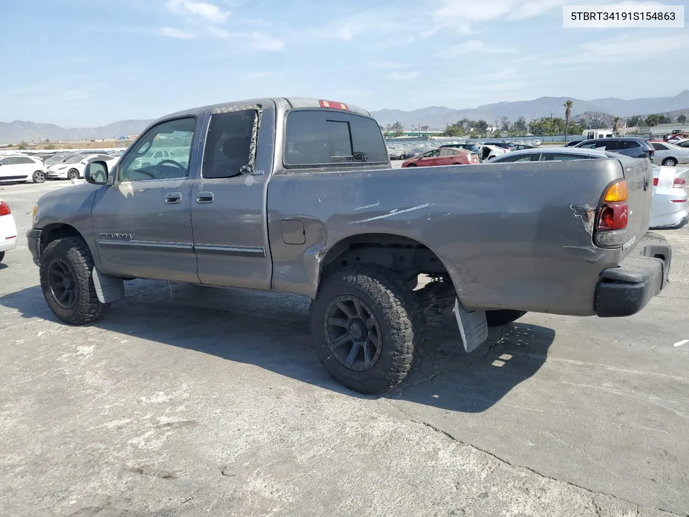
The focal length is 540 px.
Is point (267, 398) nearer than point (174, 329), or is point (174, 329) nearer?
point (267, 398)

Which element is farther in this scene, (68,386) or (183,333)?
(183,333)

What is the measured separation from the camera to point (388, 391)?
12.3 feet

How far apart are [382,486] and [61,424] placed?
7.09 feet

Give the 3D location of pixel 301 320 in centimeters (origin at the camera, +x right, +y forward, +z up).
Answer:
(-44, 548, -63)

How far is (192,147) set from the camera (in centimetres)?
449

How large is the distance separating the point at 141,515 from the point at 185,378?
62.7 inches

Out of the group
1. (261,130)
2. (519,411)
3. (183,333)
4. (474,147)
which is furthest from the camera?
(474,147)

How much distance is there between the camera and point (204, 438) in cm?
327

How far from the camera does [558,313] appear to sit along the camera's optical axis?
10.1 feet

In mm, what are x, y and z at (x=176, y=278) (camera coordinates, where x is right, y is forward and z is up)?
(-1451, 4703, -170)

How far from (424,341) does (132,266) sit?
282 cm

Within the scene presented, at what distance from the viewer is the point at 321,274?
13.1 feet

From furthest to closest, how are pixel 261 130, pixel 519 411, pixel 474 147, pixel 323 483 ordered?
1. pixel 474 147
2. pixel 261 130
3. pixel 519 411
4. pixel 323 483

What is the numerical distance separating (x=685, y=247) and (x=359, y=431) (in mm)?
7364

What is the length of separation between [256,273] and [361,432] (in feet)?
4.91

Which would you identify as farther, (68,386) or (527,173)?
(68,386)

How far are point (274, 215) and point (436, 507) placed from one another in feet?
7.26

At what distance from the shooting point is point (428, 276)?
4184 mm

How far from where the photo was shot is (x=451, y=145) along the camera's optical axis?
3688cm

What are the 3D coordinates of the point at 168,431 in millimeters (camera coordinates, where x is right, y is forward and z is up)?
(-1087, 3363, -1071)

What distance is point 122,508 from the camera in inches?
105

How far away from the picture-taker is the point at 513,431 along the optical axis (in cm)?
321
